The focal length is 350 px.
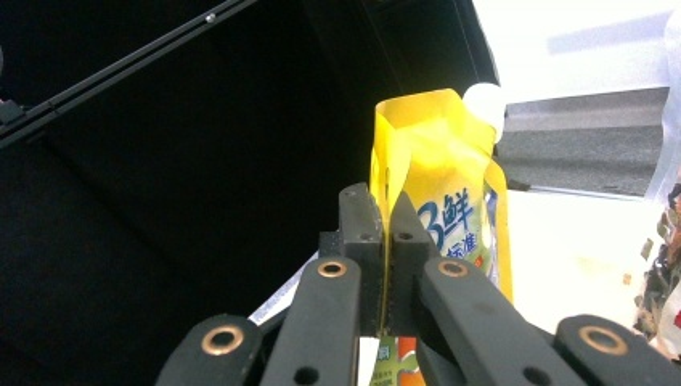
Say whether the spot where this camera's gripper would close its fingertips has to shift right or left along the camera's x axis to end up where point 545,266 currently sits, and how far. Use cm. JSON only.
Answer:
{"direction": "right", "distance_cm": 17.5}

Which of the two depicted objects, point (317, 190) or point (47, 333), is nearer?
point (47, 333)

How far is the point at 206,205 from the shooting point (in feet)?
3.625

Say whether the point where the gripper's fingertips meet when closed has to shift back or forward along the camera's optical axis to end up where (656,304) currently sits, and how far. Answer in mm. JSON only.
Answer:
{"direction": "forward", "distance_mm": 46}

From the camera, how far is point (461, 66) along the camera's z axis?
1.111 m

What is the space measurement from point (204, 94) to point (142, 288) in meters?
0.608

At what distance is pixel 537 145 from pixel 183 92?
137.6 centimetres

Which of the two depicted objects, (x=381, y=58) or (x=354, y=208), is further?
(x=381, y=58)

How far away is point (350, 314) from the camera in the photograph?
60mm

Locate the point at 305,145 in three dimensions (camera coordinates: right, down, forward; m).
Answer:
(-0.123, -0.171, 1.272)

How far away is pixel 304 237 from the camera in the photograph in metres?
1.331

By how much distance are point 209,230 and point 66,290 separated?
1.286 feet

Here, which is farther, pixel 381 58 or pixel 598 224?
pixel 381 58

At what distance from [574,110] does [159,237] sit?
5.411ft

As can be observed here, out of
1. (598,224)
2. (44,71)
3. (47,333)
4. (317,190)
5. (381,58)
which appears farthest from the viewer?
(317,190)

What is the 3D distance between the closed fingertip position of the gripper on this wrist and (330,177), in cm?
124.6

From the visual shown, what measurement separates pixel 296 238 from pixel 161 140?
568mm

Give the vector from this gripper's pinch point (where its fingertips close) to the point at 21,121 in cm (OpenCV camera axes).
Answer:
(-71.0, -16.3, 65.2)

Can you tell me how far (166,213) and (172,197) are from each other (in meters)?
0.052

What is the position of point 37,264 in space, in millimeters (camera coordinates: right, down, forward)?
(-761, 182, 873)

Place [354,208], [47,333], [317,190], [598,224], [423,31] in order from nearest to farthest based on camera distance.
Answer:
[354,208] < [598,224] < [47,333] < [423,31] < [317,190]

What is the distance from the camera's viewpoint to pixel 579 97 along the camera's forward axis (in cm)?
142.2

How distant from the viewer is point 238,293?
1211mm

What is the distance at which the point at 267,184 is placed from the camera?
121.0 centimetres

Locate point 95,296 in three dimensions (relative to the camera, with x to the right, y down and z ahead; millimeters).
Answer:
(-677, 289, 960)

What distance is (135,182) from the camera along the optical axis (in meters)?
0.981

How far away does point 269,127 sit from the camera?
1.180 m
